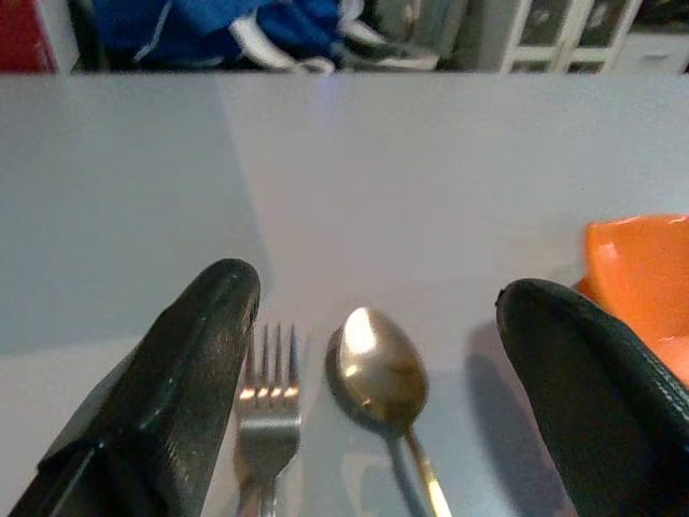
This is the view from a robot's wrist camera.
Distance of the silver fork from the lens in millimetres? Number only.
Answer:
186
